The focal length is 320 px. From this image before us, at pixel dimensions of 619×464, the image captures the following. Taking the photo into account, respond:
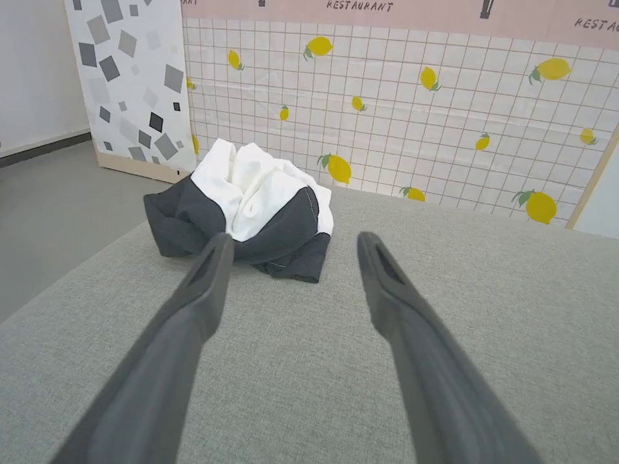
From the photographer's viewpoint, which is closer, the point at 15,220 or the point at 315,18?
the point at 315,18

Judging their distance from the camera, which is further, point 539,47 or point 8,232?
point 8,232

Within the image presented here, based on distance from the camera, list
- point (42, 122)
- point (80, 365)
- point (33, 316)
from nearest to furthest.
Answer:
point (80, 365), point (33, 316), point (42, 122)

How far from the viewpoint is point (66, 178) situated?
50.62 inches

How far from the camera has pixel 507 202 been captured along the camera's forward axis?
94.5 centimetres

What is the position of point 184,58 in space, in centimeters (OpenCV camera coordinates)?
(-42.2, -58.7, 100.1)

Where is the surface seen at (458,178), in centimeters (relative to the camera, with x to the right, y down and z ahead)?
(43.6, -16.0, 95.4)

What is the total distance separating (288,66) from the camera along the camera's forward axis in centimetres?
93.3

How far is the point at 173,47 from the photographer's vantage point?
3.246 ft

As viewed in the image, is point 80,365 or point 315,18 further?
point 315,18

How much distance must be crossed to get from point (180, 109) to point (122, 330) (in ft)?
3.419

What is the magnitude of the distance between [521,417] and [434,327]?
220 millimetres

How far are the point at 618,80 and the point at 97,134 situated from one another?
171.9 centimetres

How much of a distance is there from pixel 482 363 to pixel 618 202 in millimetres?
1130

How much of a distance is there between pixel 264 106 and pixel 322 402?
3.175ft

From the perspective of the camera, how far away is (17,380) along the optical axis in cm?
22.7

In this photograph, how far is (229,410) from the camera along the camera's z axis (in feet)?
0.705

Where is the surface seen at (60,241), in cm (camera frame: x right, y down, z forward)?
(-78.9, 3.1, 92.4)

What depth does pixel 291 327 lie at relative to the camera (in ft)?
0.891

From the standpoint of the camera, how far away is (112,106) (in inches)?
46.24

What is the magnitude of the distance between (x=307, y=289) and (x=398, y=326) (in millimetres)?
235

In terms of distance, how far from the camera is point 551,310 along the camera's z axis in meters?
0.310

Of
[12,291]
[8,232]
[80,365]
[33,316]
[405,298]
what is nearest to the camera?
[405,298]
